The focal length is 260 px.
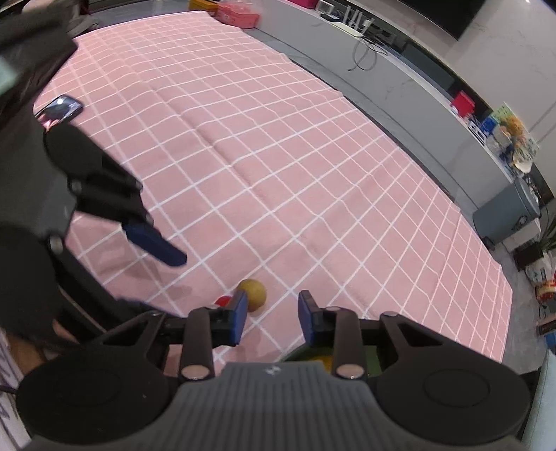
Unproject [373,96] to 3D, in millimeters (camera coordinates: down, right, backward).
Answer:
(-779, 572, -1389)

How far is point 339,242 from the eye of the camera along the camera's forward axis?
294 mm

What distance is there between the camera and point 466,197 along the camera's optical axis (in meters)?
1.267

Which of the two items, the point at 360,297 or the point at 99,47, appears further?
the point at 99,47

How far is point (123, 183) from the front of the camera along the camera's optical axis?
0.484 feet

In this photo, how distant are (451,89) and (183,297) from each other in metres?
1.816

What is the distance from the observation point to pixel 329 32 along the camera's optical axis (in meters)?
1.303

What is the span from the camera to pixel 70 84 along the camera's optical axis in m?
0.302

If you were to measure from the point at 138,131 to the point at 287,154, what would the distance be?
198 mm

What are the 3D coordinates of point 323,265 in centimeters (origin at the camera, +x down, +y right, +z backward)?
(4.2, 4.8, -27.2)

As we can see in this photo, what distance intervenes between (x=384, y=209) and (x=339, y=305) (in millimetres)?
166

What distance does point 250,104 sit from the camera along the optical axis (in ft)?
1.238

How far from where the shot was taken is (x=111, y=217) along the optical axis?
13.8 centimetres

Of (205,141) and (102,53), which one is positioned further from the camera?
(102,53)

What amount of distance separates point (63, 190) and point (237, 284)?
0.168 m

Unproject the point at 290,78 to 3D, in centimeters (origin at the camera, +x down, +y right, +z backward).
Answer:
(-28.8, 2.5, -46.2)

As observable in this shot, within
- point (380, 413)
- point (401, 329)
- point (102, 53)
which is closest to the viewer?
point (380, 413)

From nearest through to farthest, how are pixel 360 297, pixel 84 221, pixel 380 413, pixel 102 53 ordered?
1. pixel 380 413
2. pixel 84 221
3. pixel 360 297
4. pixel 102 53

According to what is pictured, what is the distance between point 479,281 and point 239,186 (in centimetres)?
42.1

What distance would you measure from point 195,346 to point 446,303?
35.7 centimetres

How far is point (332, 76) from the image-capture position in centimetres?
144.2

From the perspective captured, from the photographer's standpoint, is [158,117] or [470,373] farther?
[158,117]

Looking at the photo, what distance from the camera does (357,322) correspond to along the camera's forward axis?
3.46 inches
